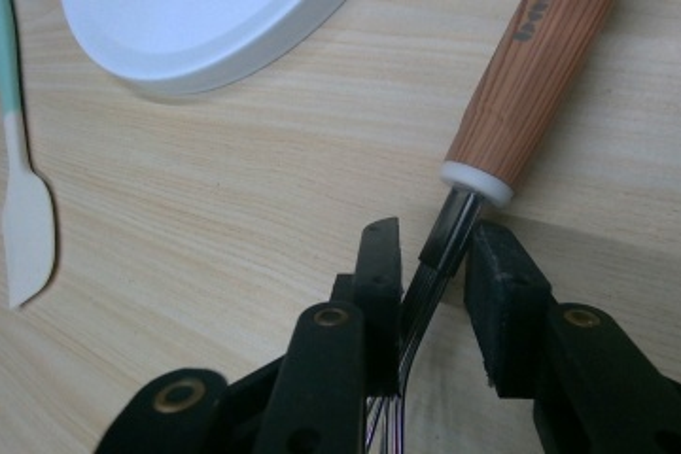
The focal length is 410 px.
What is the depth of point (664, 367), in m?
0.092
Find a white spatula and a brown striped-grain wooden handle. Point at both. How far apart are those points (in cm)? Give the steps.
White spatula: pixel (27, 207), depth ≈ 20.8 cm
Brown striped-grain wooden handle: pixel (553, 27), depth ≈ 9.1 cm
Difference in the image plane ≈ 22.6 cm
Depth difference = 20.8 - 9.1 = 11.7 cm
Straight-line distance = √(difference in the image plane² + depth difference²) = √(22.6² + 11.7²) = 25.4 cm
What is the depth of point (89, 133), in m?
0.200
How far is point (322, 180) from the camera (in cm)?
13.8
